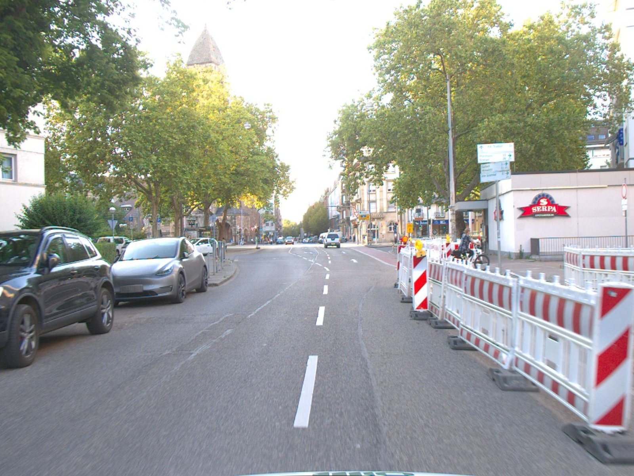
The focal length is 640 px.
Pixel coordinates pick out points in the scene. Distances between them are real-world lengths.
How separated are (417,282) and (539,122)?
31.5 meters

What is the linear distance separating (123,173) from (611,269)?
1734 inches

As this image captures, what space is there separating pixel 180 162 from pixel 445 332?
5055 cm

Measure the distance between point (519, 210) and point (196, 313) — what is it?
24.5 m

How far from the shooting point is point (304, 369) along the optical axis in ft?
24.9

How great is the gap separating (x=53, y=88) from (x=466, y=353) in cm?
1276

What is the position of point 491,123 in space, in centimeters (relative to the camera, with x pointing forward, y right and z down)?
(3896, 1072, -664)

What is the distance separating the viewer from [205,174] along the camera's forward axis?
65.6m

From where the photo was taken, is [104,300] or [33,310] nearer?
[33,310]

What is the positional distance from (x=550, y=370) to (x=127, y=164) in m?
48.4

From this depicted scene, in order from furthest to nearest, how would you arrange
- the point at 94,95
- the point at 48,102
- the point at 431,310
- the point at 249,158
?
the point at 249,158
the point at 48,102
the point at 94,95
the point at 431,310

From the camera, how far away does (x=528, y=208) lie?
34.0 metres

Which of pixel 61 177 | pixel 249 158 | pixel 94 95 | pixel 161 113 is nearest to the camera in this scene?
pixel 94 95

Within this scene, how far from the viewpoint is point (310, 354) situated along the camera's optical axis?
8542 millimetres

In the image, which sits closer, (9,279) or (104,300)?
(9,279)

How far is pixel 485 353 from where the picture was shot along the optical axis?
8.00m

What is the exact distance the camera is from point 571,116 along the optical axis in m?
39.4

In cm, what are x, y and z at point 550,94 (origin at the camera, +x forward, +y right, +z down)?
(4397, 1622, -949)

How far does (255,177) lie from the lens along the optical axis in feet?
224

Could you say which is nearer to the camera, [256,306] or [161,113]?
[256,306]

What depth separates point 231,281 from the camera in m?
24.1

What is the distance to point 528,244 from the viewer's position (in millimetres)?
34074

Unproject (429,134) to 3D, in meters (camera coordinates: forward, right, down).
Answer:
(40.10, 7.09, -6.18)
